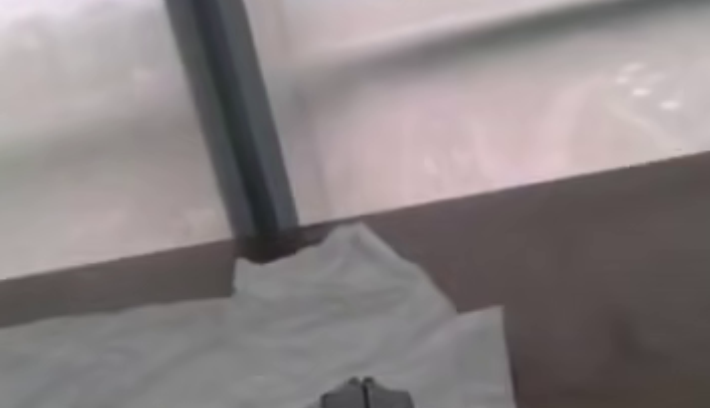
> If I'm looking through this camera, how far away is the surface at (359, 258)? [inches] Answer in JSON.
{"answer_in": 25.0}
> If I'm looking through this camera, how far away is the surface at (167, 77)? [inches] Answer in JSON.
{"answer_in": 36.4}
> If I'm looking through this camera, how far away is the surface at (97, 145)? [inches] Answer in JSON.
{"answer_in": 37.6}
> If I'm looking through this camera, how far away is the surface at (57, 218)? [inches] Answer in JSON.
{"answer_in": 38.9}
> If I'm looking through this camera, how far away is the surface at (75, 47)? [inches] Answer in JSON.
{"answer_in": 35.9}
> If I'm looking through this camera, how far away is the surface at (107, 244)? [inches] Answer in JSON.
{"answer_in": 39.2}
